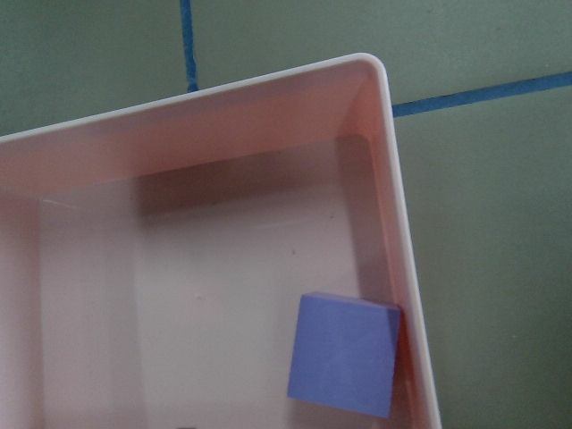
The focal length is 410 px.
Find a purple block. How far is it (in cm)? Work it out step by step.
Location: (342, 368)
Edges: (337, 407), (353, 299)
Size in pixels = sqrt((353 - 337)**2 + (407 - 299)**2) = 109 px
Actual size ~ 6.3 cm
Depth = focal length * actual size / size in pixels = 410 * 6.3 / 109 = 23.7 cm
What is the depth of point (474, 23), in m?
0.317
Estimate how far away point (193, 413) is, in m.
0.323
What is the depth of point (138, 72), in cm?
37.9
